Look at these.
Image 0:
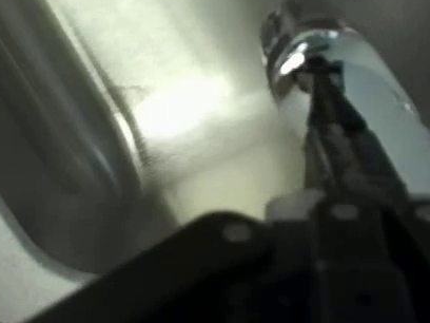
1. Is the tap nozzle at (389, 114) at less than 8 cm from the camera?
No.
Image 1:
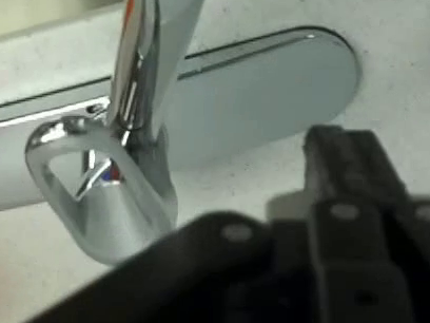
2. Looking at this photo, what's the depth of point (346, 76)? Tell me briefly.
Roughly 40.9 cm.
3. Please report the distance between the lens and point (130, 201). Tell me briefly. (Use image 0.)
Somewhere near 48.0 cm.
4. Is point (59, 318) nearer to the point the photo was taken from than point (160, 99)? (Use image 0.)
Yes.
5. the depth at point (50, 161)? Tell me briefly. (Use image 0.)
Close to 46.7 cm.
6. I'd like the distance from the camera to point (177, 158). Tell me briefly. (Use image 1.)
That's 42.5 cm.
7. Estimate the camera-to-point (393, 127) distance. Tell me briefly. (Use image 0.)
19.2 cm from the camera.
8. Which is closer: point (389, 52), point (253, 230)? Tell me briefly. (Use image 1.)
Point (253, 230), by the look of it.
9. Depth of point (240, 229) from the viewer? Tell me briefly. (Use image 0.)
Close to 12.2 cm.
